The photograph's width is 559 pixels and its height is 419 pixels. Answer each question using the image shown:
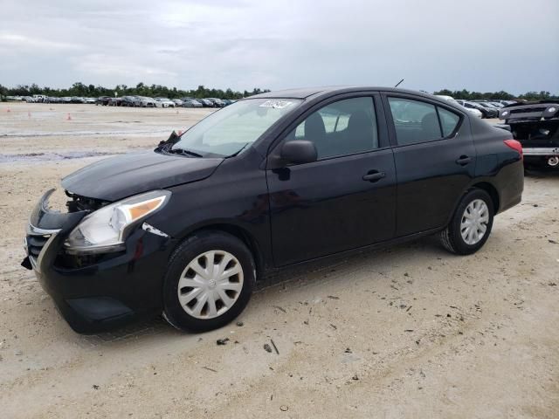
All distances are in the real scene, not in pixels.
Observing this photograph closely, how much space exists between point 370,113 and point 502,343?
2.11m

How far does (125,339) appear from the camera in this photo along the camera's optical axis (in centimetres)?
338

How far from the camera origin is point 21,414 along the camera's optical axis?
262 centimetres

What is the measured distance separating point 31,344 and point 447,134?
13.0 ft

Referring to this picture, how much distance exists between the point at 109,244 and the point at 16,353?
1007 millimetres

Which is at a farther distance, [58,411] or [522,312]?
[522,312]

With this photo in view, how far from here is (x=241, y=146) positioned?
3764 millimetres

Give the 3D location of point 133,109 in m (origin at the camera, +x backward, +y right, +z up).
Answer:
(-54.03, -16.16, 11.05)

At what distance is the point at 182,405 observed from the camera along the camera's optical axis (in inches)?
106

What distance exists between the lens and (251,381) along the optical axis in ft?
9.53

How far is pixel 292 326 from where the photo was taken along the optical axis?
3557 millimetres

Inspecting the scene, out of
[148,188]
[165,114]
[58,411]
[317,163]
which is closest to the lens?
[58,411]

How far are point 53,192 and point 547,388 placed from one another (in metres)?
3.79

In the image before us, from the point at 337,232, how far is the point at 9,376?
2460 millimetres

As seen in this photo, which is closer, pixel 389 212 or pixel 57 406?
pixel 57 406

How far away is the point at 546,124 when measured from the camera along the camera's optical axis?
9.11m

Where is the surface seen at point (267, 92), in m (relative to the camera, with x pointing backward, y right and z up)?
(-4.76, -0.11, 1.14)

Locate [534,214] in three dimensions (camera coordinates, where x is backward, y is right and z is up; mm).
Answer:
(-6758, 3518, -66)

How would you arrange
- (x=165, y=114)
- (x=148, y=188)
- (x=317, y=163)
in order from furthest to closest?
(x=165, y=114) > (x=317, y=163) > (x=148, y=188)

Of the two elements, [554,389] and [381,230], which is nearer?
[554,389]

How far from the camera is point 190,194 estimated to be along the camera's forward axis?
3.27 meters

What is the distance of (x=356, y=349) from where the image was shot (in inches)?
128

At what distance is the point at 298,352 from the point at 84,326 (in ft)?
4.50
